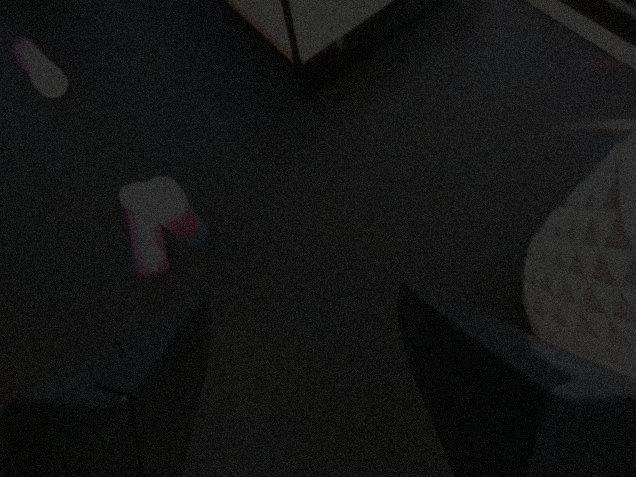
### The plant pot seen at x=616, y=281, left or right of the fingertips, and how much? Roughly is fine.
12 centimetres to the right

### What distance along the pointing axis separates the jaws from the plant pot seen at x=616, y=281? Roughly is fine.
6 centimetres

